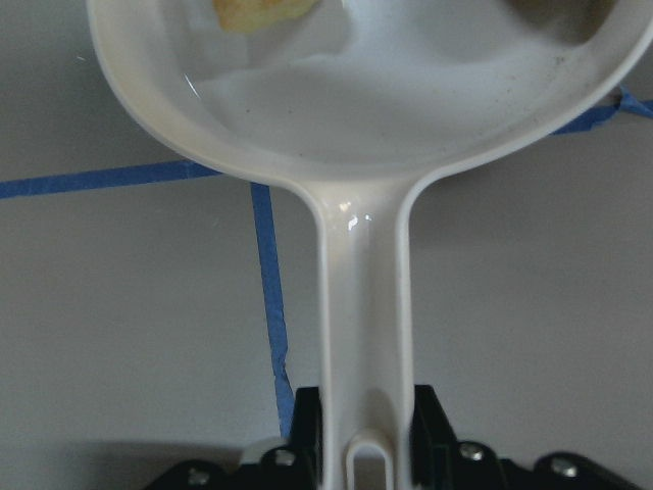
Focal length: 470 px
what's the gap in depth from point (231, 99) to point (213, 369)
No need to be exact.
approx. 4 centimetres

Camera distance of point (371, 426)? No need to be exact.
approx. 15 centimetres

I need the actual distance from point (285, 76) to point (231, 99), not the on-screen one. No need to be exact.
approx. 3 centimetres

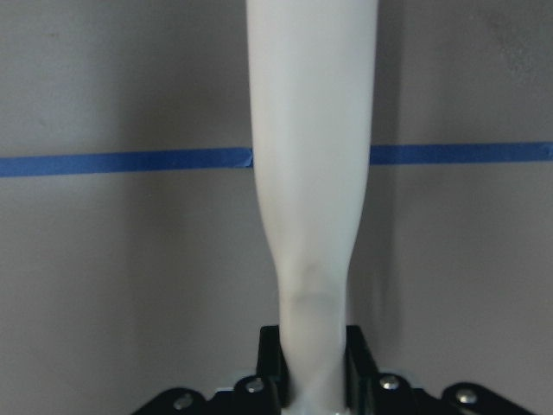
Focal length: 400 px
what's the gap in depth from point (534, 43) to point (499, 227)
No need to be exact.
approx. 3 centimetres

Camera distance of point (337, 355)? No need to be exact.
approx. 14 centimetres

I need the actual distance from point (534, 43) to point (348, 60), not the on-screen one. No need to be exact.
approx. 12 centimetres

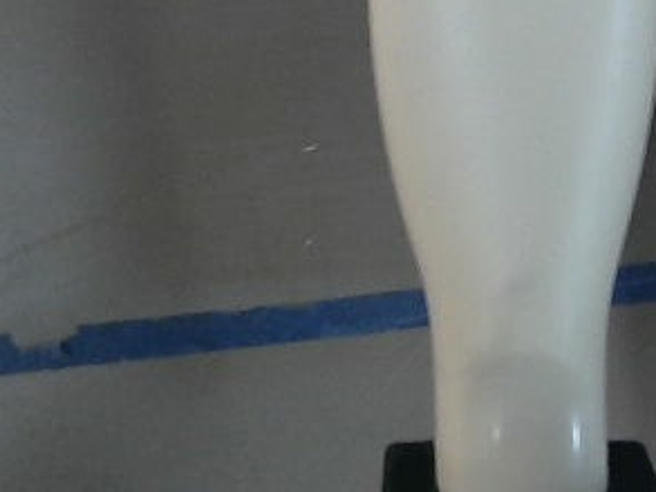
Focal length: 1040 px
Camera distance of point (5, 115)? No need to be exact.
approx. 26 centimetres

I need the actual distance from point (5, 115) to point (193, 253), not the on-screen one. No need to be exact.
approx. 6 centimetres

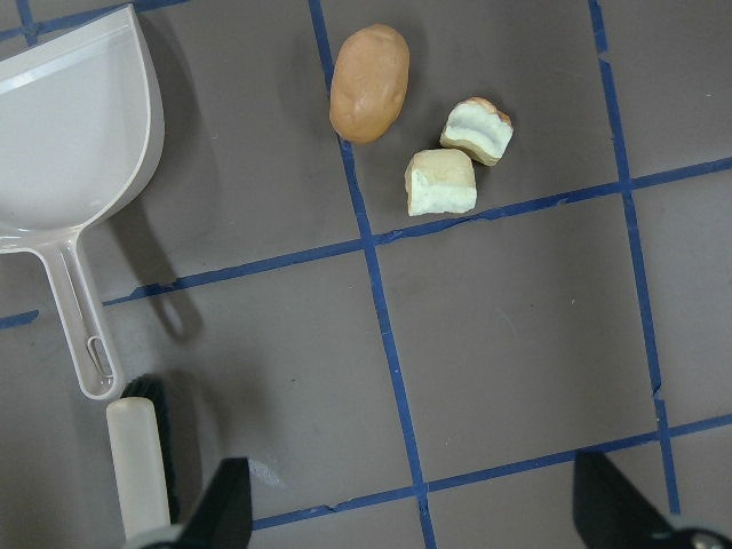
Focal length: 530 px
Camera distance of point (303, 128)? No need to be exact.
approx. 46 centimetres

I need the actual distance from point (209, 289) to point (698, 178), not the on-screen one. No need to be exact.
approx. 45 centimetres

